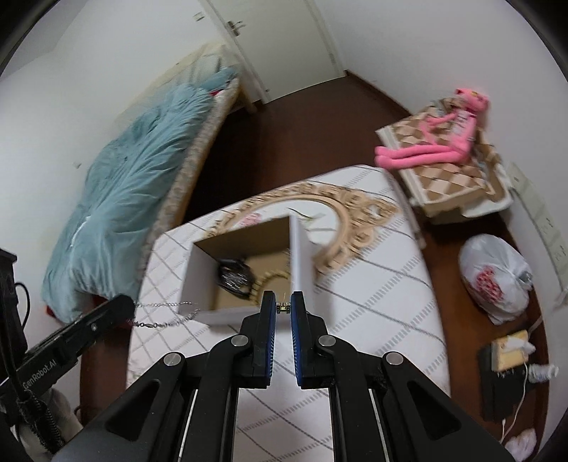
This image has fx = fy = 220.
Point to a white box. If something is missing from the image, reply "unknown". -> x=227, y=315
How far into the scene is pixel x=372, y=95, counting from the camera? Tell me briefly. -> In this image, the depth of pixel x=372, y=95 is roughly 1338 millimeters.
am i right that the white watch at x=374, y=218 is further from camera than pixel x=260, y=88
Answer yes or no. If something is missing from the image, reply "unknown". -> unknown
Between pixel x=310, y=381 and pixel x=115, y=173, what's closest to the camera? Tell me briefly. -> Between pixel x=310, y=381 and pixel x=115, y=173, the lens is nearest to pixel x=310, y=381.
